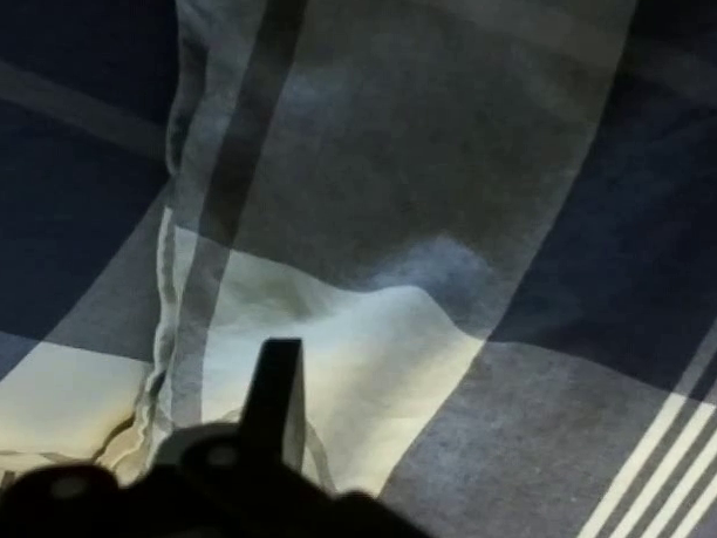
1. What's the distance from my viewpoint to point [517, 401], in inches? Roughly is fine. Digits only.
9
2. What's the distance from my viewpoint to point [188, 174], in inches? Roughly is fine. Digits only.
8
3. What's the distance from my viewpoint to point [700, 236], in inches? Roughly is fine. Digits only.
8
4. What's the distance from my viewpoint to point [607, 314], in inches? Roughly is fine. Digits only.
8
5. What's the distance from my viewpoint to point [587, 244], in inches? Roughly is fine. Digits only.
8
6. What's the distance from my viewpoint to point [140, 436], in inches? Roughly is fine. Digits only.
11
